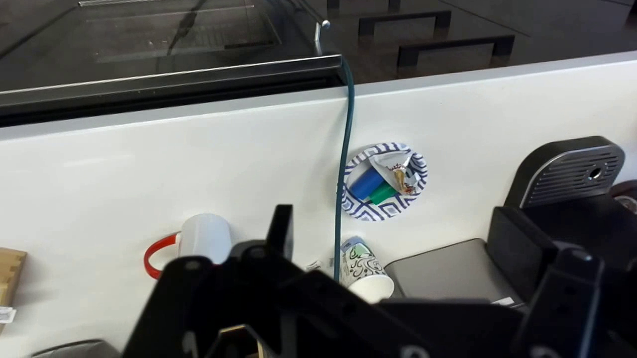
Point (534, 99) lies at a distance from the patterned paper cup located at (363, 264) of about 15 inches.
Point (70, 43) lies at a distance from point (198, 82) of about 13 inches.
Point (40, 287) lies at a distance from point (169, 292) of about 26 inches.
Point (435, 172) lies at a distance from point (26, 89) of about 24 inches.
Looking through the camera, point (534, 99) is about 23 inches away.
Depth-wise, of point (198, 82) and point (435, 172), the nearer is point (198, 82).
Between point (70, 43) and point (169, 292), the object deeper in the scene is point (70, 43).
